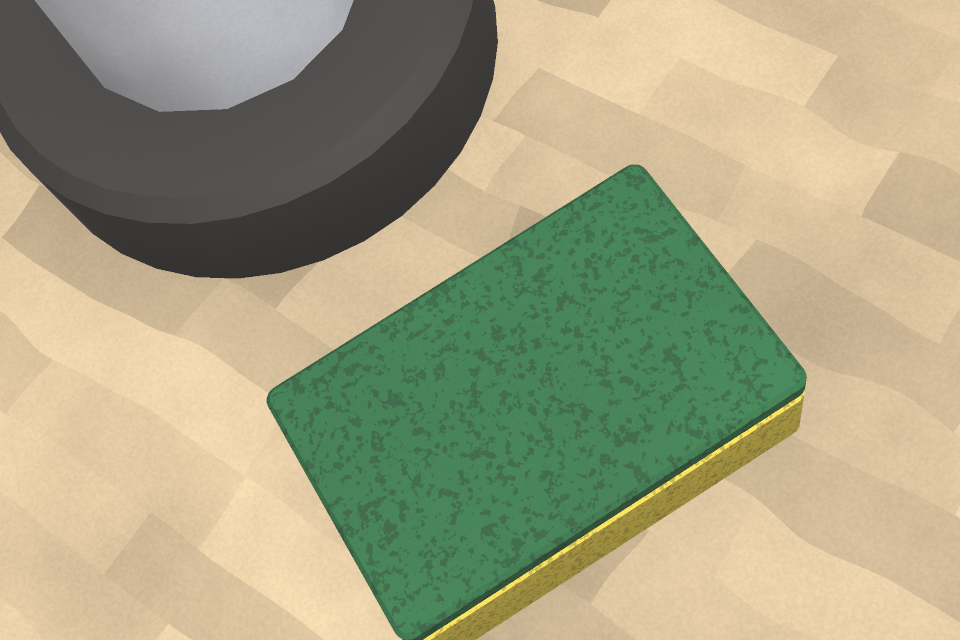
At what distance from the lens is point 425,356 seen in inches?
9.74

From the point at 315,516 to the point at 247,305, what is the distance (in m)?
0.05

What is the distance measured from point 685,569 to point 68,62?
6.61 inches

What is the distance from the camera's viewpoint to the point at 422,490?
23.7cm

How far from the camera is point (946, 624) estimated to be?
0.24 metres

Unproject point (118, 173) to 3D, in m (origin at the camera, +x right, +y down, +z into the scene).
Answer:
(-0.074, -0.030, 0.269)

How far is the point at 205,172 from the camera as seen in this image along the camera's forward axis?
26.5 centimetres

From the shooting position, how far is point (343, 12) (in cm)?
27.1

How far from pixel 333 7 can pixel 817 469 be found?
134mm

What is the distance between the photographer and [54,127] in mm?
276

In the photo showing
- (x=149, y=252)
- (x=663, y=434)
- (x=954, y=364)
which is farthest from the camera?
(x=149, y=252)

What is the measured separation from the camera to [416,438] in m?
0.24

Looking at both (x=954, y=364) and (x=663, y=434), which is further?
(x=954, y=364)

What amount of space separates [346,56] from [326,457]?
0.277 feet

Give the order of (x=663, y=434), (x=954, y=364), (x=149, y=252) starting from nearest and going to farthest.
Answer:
(x=663, y=434)
(x=954, y=364)
(x=149, y=252)

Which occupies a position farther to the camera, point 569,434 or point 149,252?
point 149,252

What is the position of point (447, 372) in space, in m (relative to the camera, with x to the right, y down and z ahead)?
(-0.006, 0.010, 0.245)

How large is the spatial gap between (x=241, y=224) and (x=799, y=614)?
134mm

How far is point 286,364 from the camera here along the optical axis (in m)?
0.28

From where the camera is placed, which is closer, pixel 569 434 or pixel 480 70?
pixel 569 434

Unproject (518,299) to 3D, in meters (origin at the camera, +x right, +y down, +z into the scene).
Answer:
(0.007, -0.004, 0.249)

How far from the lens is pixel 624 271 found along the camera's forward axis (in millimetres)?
247
